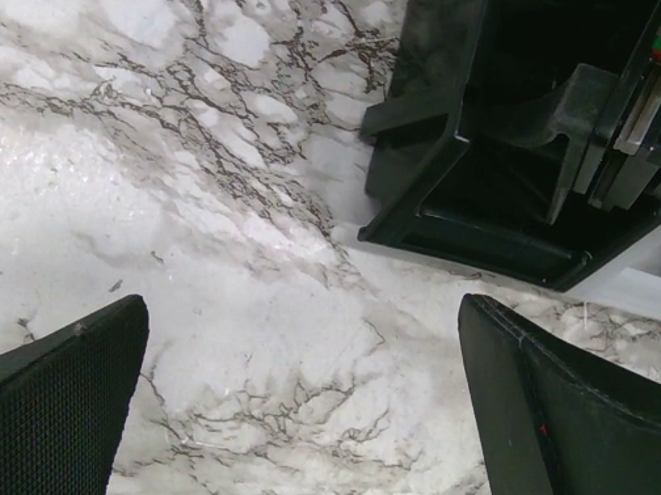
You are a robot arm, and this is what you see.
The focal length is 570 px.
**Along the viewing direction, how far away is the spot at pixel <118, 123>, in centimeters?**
22.5 centimeters

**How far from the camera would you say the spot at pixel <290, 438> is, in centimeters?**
26.4 centimeters

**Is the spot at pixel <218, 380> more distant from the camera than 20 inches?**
no

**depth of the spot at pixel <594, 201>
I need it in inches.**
8.5 inches

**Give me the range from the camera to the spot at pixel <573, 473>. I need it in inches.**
3.3 inches

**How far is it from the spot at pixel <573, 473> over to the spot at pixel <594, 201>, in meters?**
0.157 meters

